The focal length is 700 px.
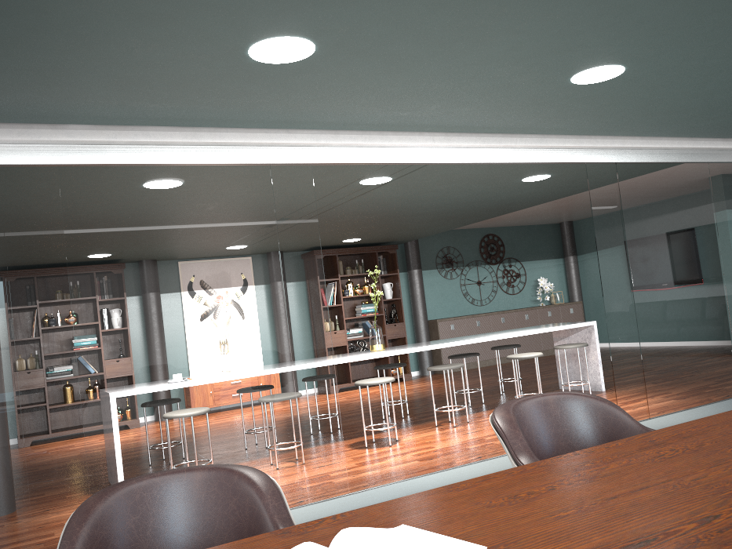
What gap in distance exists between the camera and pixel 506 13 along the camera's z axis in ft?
8.11

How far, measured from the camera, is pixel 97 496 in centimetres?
135

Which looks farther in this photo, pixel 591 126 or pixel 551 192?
pixel 551 192

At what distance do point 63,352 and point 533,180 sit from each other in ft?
13.9

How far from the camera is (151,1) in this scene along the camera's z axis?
6.84ft

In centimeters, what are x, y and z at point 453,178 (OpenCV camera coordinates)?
(70, -77, 559)

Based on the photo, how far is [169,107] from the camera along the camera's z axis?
3.07 metres

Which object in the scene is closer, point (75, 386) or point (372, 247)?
point (75, 386)

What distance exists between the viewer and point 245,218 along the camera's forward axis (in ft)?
11.8

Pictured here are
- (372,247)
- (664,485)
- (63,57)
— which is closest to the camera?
(664,485)

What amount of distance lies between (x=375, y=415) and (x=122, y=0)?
553 centimetres

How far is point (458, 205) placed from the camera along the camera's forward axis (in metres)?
7.15

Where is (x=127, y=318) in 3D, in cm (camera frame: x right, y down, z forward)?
(-112, 21, 328)

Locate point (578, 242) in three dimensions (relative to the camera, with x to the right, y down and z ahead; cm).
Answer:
(372, -56, 1215)

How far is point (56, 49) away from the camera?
2.34 meters

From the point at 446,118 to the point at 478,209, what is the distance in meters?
3.96

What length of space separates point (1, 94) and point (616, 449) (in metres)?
2.52

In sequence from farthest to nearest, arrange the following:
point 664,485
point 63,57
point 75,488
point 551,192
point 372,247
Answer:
point 372,247, point 551,192, point 75,488, point 63,57, point 664,485

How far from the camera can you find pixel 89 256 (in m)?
3.23

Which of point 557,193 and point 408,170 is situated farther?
point 557,193

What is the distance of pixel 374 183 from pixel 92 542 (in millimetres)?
4256

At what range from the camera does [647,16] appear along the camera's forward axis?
2642mm

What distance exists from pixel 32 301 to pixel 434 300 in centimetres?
827
